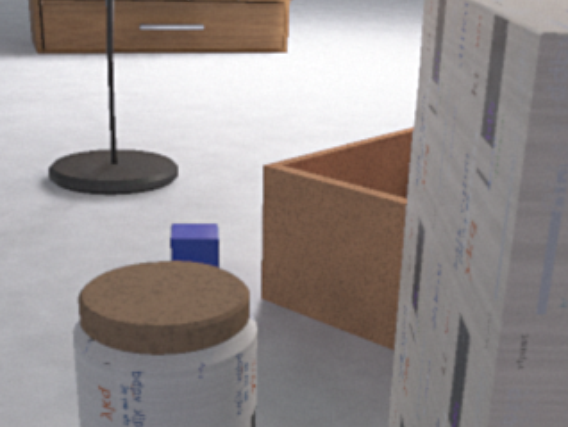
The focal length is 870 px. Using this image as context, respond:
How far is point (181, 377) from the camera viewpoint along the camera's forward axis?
386 mm

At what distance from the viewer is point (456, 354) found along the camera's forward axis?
0.307 metres

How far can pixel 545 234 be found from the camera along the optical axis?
23.7 centimetres

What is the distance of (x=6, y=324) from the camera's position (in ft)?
2.292

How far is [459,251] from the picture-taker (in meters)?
0.308

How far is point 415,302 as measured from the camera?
0.407 m

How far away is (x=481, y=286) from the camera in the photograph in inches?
10.72

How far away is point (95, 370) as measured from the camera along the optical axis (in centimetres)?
39.4

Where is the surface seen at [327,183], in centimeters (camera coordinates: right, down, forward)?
(3.4, -2.3, 67.8)

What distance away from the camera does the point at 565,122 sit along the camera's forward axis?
22.7 cm
